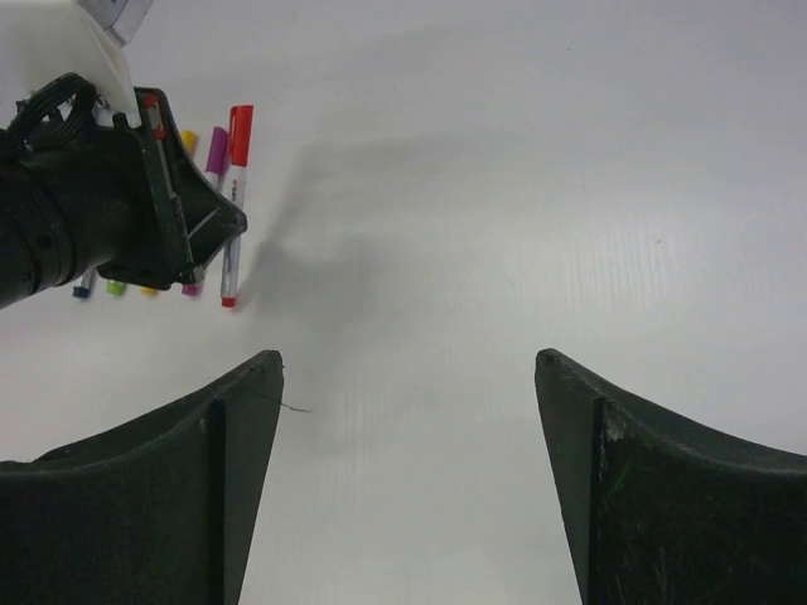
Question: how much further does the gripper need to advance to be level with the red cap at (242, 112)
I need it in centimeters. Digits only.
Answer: 23.3

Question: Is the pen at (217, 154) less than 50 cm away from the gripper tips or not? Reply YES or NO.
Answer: YES

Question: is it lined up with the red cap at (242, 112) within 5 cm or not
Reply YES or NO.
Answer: NO

